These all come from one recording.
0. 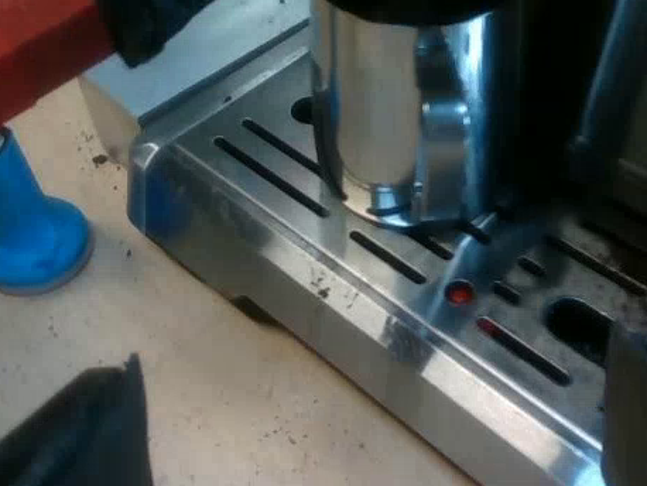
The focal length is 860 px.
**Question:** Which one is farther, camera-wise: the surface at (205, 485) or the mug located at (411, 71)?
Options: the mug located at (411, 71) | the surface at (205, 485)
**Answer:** the surface at (205, 485)

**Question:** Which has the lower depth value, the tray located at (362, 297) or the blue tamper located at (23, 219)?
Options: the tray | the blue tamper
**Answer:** the tray

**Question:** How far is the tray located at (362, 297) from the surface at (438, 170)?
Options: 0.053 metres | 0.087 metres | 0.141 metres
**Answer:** 0.053 metres

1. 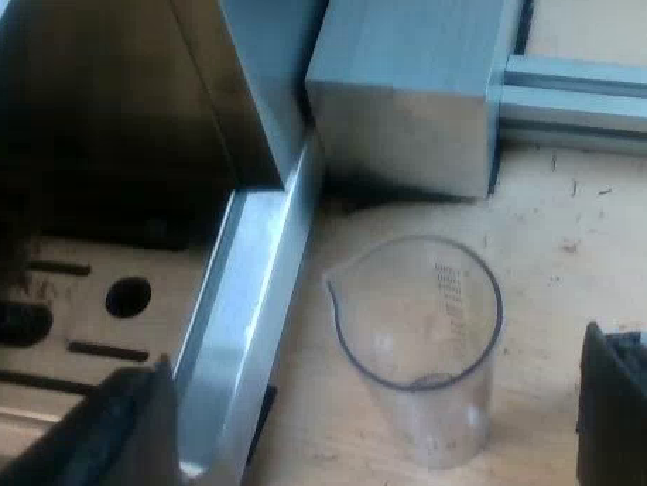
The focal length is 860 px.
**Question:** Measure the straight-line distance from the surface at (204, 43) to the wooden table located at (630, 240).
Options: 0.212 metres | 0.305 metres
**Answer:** 0.212 metres

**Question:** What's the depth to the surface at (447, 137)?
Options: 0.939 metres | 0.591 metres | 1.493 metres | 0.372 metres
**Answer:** 0.372 metres

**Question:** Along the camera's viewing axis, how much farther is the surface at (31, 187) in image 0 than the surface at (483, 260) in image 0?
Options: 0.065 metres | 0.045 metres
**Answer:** 0.065 metres

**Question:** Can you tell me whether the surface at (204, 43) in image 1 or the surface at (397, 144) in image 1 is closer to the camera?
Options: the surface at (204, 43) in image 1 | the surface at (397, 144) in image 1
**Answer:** the surface at (204, 43) in image 1

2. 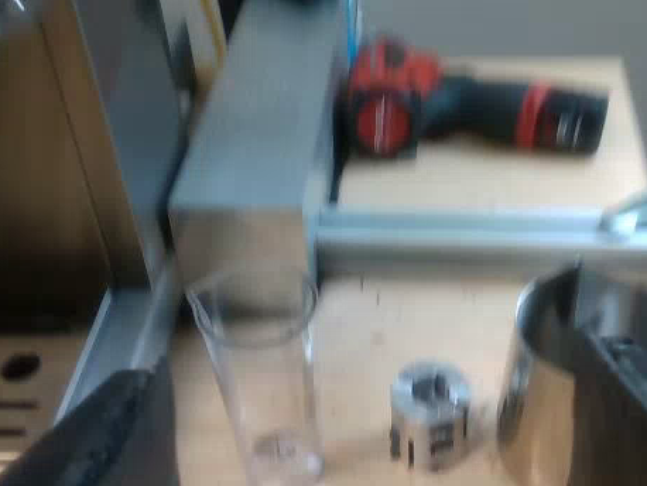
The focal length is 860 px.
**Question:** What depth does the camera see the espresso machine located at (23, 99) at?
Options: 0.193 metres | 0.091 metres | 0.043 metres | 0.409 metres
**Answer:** 0.409 metres

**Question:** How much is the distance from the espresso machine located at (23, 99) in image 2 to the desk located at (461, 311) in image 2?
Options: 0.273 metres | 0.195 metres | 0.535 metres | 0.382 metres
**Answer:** 0.273 metres

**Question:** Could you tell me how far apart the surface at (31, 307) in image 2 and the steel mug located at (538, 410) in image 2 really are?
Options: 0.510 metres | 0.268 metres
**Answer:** 0.268 metres

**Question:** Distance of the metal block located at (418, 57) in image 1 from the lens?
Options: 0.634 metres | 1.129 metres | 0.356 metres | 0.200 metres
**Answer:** 0.356 metres

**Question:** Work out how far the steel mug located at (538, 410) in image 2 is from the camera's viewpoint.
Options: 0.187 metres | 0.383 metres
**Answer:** 0.383 metres

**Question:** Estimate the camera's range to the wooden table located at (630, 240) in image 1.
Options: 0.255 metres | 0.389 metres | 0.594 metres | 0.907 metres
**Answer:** 0.389 metres

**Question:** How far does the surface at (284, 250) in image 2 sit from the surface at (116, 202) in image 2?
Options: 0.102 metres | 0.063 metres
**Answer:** 0.102 metres

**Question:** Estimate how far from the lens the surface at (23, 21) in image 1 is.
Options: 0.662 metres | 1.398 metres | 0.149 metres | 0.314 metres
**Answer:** 0.314 metres

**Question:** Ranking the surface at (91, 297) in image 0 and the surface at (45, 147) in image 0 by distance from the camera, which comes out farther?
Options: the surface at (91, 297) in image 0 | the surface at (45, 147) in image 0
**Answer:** the surface at (45, 147) in image 0

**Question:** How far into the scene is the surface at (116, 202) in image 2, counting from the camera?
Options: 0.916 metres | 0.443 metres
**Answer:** 0.443 metres

